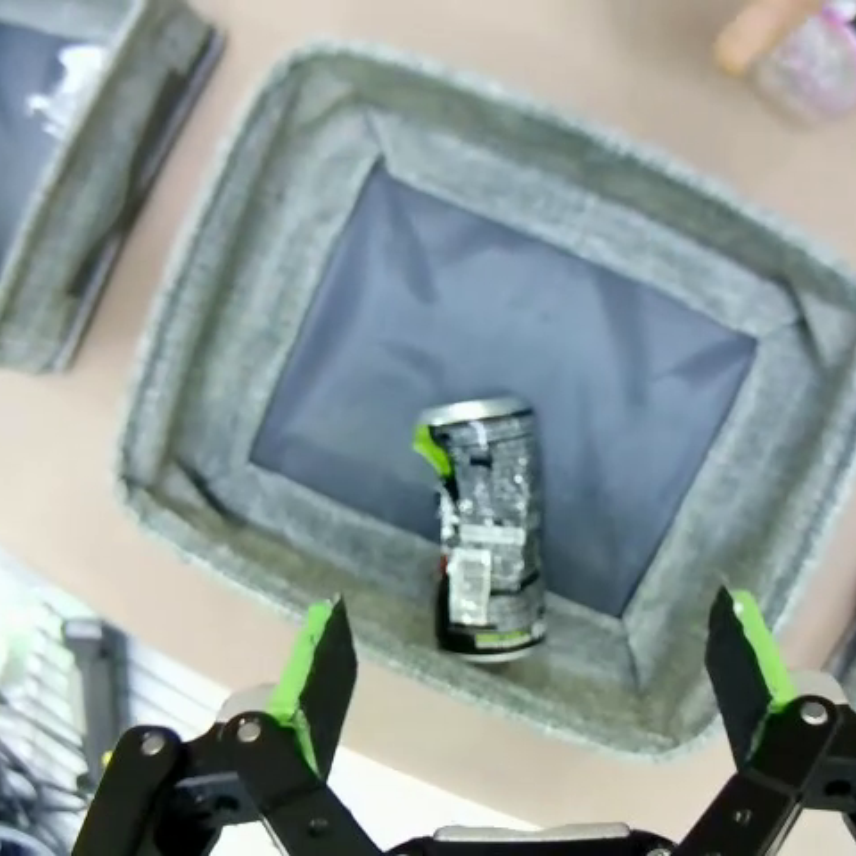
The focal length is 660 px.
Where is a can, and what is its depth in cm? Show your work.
Pixel: (484, 525)
Edges: (472, 399), (496, 662)
Size in the image = sqrt((496 - 472)**2 + (662 - 399)**2) = 264 px
Real size ~ 11.1 cm
Depth = focal length * real size / size in the image = 660 * 11.1 / 264 = 27.8 cm
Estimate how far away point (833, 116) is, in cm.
28.1
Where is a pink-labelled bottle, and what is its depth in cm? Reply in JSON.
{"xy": [837, 43], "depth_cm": 23.5}
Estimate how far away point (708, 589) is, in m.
0.30
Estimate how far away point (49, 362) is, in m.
0.30
